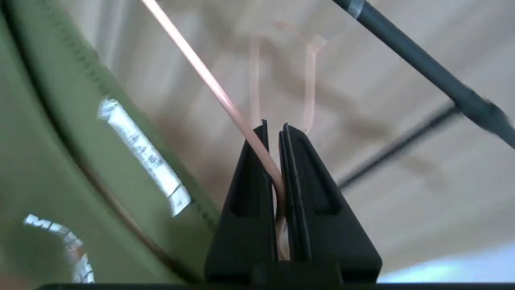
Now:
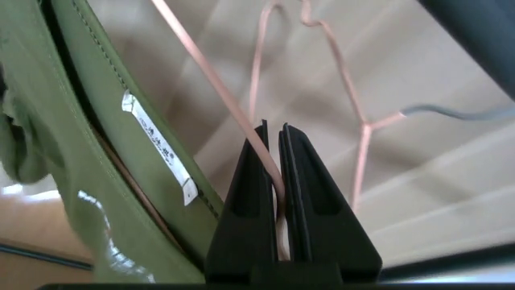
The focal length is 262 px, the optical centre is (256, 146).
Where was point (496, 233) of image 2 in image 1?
[475, 208]
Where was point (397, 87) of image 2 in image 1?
[366, 71]
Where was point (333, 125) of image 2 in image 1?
[323, 105]
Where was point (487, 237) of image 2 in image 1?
[468, 213]
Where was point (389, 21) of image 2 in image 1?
[349, 20]
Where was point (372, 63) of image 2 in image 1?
[343, 52]
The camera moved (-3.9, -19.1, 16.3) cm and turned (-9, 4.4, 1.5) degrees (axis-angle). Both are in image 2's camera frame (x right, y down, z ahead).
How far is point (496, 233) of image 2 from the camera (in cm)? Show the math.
In image 1: (475, 208)
Lens distortion: small
Corrected for the turn = (475, 208) rotated by (9, -4.4, -1.5) degrees = (440, 158)
Shift in y = 158 - 233 = -75 px
Pixels from centre = 158 - 146 = 12 px
Depth = (focal length * move down - pixels from centre * move ahead) / shift = (262 * (-19.1) - 12 * 16.3) / (-75) = (-5004.2 - 195.6) / (-75) = -5199.8 / (-75) = 69.3 cm
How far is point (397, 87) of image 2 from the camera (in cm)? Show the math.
In image 1: (366, 71)
Lens distortion: small
Corrected for the turn = (366, 71) rotated by (9, -4.4, -1.5) degrees = (346, 24)
Shift in y = 24 - 87 = -63 px
Pixels from centre = 24 - 146 = -122 px
Depth = (focal length * move down - pixels from centre * move ahead) / shift = (262 * (-19.1) - (-122) * 16.3) / (-63) = (-5004.2 - (-1988.6)) / (-63) = -3015.6 / (-63) = 47.9 cm
